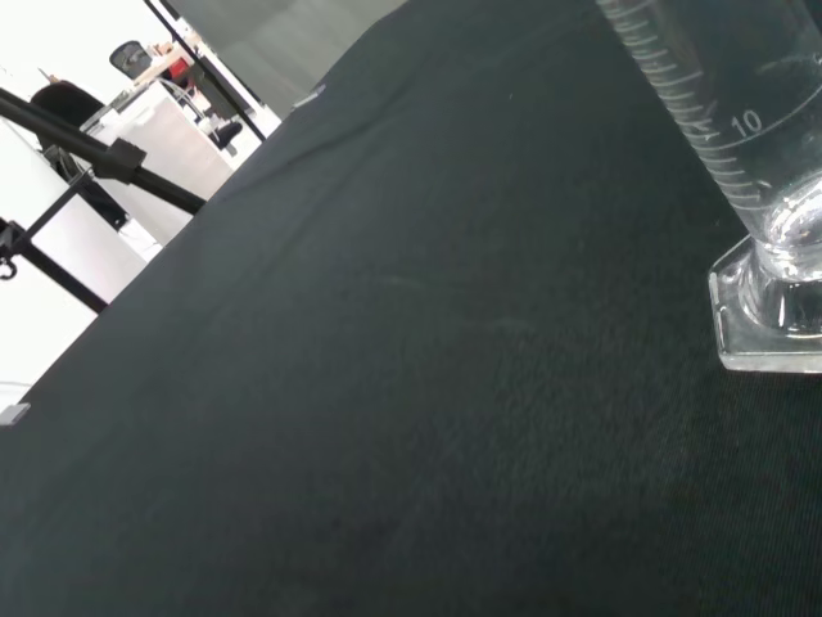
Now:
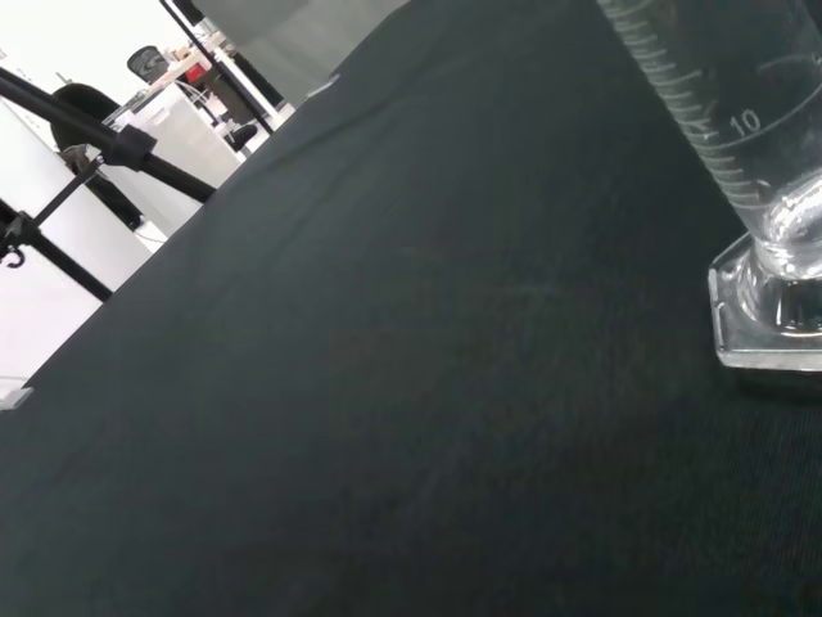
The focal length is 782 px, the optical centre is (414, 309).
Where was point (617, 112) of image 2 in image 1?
[587, 148]
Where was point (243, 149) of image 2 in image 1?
[228, 147]
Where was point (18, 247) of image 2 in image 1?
[10, 259]
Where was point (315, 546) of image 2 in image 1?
[309, 571]
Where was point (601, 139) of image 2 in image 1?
[572, 175]
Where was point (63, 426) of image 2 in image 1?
[62, 443]
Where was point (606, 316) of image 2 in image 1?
[573, 356]
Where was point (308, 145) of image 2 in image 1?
[295, 161]
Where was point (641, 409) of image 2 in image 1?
[602, 447]
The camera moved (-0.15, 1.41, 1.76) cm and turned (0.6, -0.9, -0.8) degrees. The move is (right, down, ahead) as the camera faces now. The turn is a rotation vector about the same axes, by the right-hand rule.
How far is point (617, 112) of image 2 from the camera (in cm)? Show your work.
In image 1: (587, 148)
Lens distortion: small
With the camera's turn undone = (587, 148) rotated by (-0.6, 0.9, 0.8) degrees = (602, 158)
Shift in y = 158 - 112 = 46 px
Pixels from centre = 158 - 309 = -151 px
Depth = (focal length × move down - pixels from centre × move ahead) / shift = (782 × 1.41 - (-151) × 1.76) / 46 = (1102.62 - (-265.76)) / 46 = 1368.38 / 46 = 29.7 cm
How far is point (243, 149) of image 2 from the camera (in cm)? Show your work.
In image 1: (228, 147)
Lens distortion: small
With the camera's turn undone = (228, 147) rotated by (-0.6, 0.9, 0.8) degrees = (244, 154)
Shift in y = 154 - 149 = 5 px, too small to triangulate
Depth ≈ 354.2 cm
